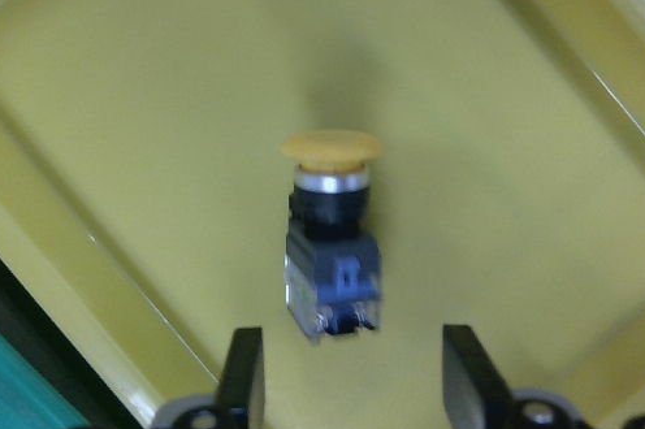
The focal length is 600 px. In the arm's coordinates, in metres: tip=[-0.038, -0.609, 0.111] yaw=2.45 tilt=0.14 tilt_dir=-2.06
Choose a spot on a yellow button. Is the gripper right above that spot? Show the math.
Yellow button: at (330, 235)
Spot straight below the gripper: (344, 309)
Offset right in the picture: about -0.005 m
Offset up in the picture: about 0.027 m
Picture right, in the arm's axes = (cos(yaw), sin(yaw)) = (cos(2.45), sin(2.45)) = (-0.770, 0.638)
Picture up, in the arm's axes = (-sin(yaw), cos(yaw)) = (-0.638, -0.770)
Move = offset right * picture right + offset up * picture up = -0.005 * (-0.770, 0.638) + 0.027 * (-0.638, -0.770) = (-0.013, -0.024) m
Goal = tip + move = (-0.038, -0.609) + (-0.013, -0.024) = (-0.051, -0.633) m
Length of the move = sqrt((-0.013)^2 + (-0.024)^2) = 0.027 m
Lined up (within 0.02 m)? 0.027 >= 0.02, so no
